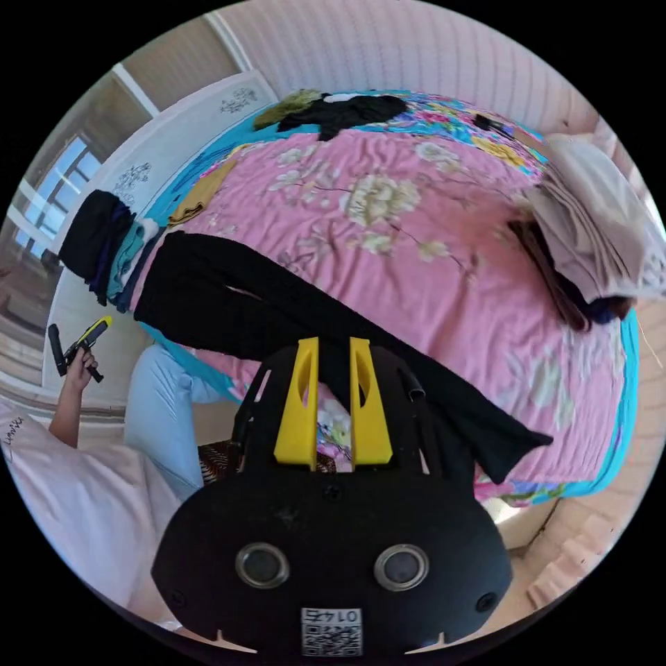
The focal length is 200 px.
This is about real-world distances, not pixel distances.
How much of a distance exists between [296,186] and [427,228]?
14.16 inches

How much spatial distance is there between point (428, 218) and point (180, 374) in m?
0.740

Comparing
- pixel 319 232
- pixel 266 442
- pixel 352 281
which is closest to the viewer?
pixel 266 442

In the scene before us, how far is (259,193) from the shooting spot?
44.5 centimetres

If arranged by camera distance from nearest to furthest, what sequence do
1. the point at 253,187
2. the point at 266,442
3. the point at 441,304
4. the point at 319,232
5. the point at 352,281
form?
the point at 266,442, the point at 441,304, the point at 352,281, the point at 319,232, the point at 253,187

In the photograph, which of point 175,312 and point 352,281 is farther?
point 175,312

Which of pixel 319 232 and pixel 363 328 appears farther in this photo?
pixel 319 232

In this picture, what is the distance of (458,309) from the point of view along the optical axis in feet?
0.864

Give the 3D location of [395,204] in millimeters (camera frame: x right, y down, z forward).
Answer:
(131, -286, 341)

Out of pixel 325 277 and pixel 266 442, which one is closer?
pixel 266 442

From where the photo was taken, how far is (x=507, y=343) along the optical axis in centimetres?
23.7

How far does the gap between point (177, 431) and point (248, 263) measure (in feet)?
1.438

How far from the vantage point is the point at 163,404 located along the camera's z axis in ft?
1.227

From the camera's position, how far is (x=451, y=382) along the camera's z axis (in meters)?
0.236

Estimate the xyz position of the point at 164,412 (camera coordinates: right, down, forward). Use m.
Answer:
(-0.427, 0.180, 0.363)

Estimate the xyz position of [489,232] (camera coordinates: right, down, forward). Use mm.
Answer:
(314, -216, 282)

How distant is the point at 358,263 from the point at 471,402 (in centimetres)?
27.8

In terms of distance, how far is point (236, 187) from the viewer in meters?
0.483

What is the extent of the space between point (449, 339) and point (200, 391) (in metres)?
0.715

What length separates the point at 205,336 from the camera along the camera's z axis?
36.1cm

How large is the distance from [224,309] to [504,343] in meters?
0.507

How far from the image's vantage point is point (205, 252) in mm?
394

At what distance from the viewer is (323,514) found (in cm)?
3.9
